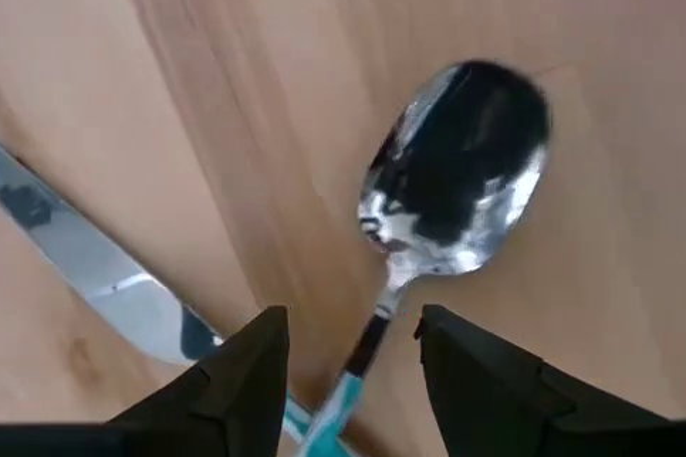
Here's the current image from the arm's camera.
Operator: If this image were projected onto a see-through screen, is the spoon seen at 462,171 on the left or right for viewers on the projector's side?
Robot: right
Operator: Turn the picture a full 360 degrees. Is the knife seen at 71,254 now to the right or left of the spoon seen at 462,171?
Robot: left
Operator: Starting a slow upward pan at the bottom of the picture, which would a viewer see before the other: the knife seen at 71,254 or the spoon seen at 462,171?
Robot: the knife
